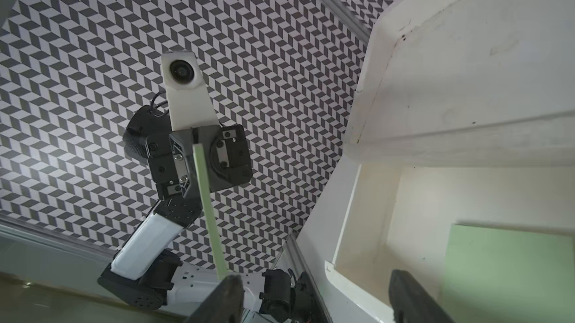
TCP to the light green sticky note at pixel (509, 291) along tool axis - 3.1 cm
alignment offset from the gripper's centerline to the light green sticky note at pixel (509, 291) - 13.5 cm right and 5.4 cm down
